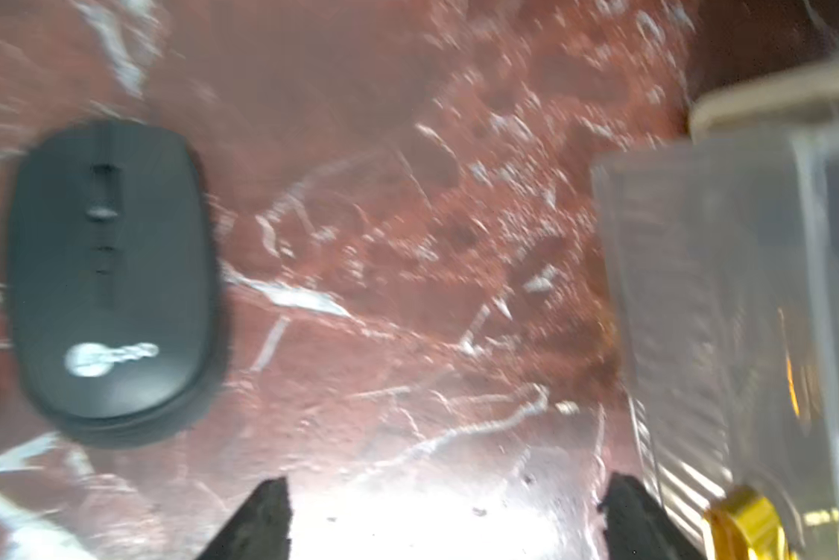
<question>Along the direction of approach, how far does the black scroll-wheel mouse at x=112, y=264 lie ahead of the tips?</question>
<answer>6.5 cm</answer>
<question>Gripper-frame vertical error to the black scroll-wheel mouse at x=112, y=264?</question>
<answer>0.8 cm up</answer>
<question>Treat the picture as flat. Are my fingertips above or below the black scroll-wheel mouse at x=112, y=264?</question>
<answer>below</answer>
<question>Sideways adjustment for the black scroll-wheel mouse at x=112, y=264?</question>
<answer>10.0 cm left</answer>
